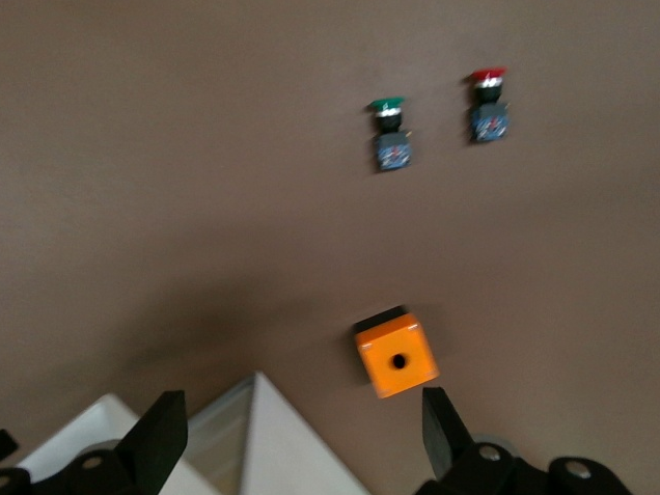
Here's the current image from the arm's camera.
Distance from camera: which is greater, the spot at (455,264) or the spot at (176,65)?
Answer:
The spot at (455,264)
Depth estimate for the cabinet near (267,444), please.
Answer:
Around 40.9 centimetres
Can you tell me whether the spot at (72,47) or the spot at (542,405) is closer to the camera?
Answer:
The spot at (72,47)
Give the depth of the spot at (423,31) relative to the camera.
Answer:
Around 45.5 centimetres
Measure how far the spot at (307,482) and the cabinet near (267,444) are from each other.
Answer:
Around 7.3 centimetres
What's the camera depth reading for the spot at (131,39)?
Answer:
Around 43.5 centimetres
